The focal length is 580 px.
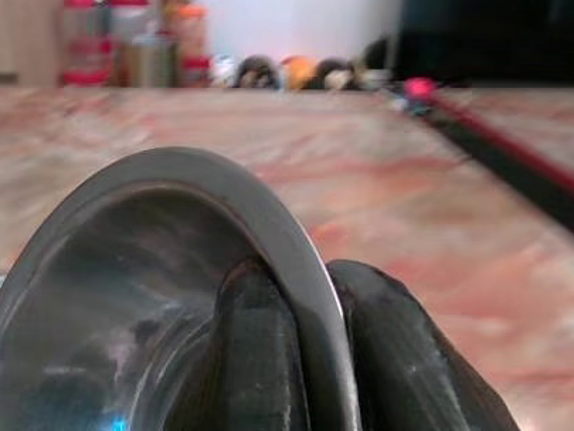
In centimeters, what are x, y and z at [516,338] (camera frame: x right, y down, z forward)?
(13.9, 7.5, 35.6)

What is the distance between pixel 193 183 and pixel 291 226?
2.4cm

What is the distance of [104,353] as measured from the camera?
0.457 feet

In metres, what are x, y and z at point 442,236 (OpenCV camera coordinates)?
(0.128, 0.018, 0.481)

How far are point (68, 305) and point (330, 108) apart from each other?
2.611 ft

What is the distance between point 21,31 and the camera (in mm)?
985

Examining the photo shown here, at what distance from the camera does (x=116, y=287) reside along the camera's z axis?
5.28 inches

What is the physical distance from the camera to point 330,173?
60.5 cm

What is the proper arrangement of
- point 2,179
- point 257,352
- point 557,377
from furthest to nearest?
point 2,179 > point 557,377 > point 257,352

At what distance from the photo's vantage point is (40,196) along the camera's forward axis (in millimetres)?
502

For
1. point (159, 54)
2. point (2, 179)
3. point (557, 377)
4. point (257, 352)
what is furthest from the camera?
point (159, 54)

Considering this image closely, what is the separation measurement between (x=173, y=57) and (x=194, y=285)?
1.21 metres

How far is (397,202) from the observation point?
1.783ft

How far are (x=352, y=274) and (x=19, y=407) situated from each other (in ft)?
0.33

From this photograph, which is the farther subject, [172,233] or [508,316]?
[508,316]

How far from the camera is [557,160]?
71.4cm

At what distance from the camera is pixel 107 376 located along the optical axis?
140 millimetres

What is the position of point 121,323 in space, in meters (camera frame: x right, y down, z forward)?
(-0.041, 0.027, 0.138)

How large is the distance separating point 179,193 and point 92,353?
0.194 ft

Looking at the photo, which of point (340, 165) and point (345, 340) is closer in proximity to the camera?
point (345, 340)

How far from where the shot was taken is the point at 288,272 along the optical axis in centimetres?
7.8

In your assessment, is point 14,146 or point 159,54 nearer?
point 14,146

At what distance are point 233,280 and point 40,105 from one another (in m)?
0.82
